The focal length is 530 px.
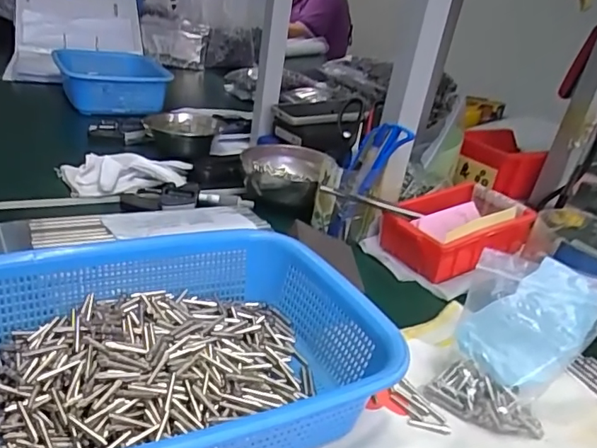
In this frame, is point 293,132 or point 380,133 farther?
point 293,132

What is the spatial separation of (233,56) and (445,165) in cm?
98.1

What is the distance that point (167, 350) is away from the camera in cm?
36.8

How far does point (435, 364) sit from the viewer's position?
17.20 inches

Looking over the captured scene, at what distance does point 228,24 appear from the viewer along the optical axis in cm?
154.0

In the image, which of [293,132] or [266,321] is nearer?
[266,321]

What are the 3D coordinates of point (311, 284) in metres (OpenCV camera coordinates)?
(0.010, 0.050, 0.442)

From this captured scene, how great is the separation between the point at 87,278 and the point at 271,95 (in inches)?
20.33

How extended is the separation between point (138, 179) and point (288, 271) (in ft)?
1.003

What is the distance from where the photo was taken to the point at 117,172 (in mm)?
657

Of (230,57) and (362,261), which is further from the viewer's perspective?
(230,57)

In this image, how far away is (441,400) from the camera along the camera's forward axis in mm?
410

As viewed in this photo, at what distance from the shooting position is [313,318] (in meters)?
0.444

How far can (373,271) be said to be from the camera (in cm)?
65.4

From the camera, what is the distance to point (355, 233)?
0.634m

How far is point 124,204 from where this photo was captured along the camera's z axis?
62.5 centimetres

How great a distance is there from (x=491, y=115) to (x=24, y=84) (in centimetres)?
101.6

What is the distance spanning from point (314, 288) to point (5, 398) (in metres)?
0.243

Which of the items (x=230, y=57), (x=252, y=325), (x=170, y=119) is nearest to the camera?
(x=252, y=325)

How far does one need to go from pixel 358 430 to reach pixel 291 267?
0.478 feet

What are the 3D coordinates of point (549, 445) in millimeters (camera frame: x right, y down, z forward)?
(180, 161, 394)

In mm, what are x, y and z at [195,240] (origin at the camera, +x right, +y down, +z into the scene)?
(-88, 15, 444)

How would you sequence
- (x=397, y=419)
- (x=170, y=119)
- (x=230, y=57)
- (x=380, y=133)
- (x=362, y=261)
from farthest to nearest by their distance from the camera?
(x=230, y=57) → (x=170, y=119) → (x=362, y=261) → (x=380, y=133) → (x=397, y=419)
